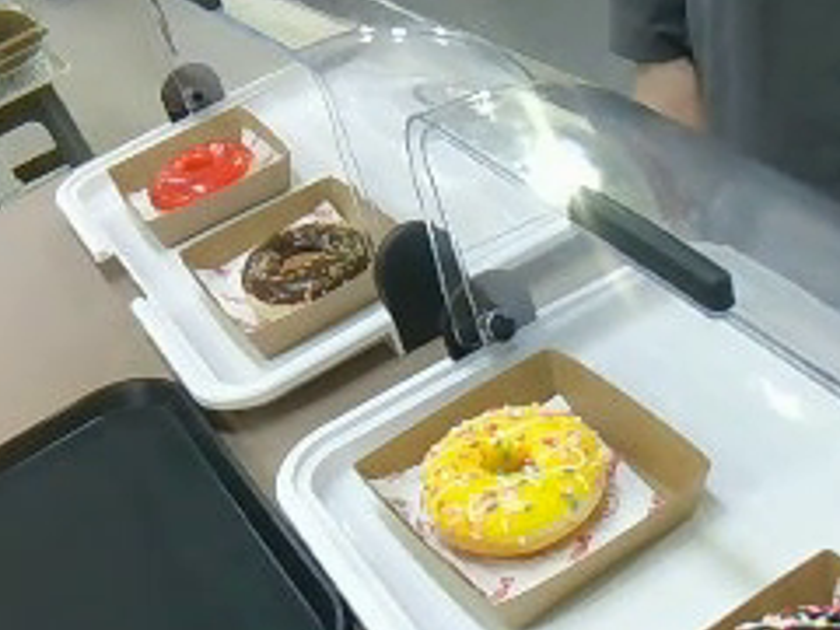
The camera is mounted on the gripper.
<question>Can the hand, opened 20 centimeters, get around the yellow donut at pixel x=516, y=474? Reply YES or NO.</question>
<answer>YES</answer>
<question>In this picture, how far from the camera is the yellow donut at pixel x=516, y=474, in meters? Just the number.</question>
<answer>0.605</answer>
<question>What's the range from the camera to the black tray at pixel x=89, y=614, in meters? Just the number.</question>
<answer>0.654</answer>
